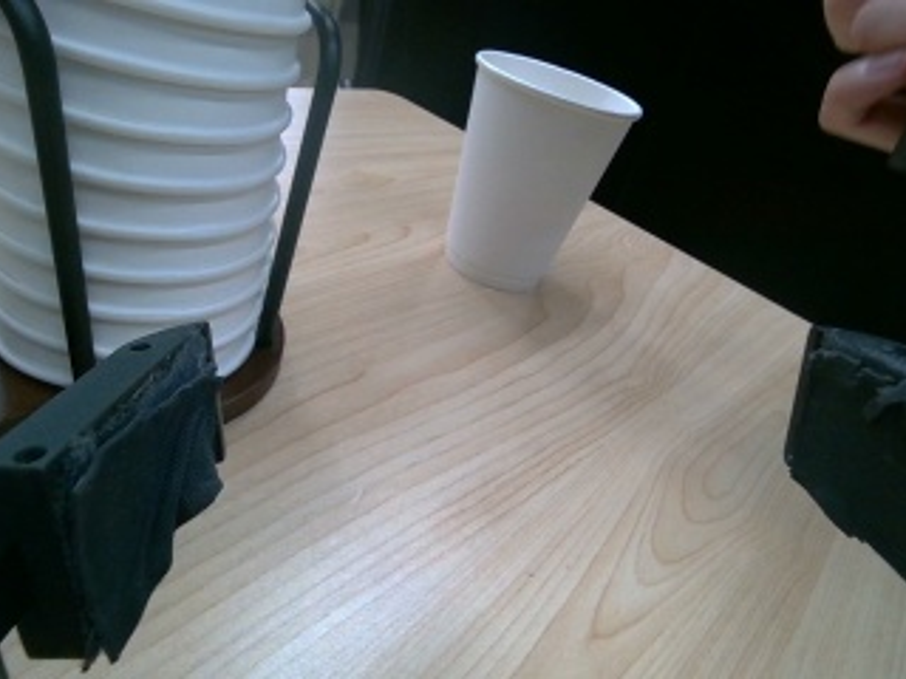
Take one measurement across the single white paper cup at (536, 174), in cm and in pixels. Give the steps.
Physical span ~ 12.8 cm
Edges: (508, 289), (563, 69)
Span in pixels = sqrt((563 - 508)**2 + (289 - 69)**2) = 227 px
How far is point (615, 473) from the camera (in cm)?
24.8
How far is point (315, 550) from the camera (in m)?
0.18
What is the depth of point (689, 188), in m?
1.01
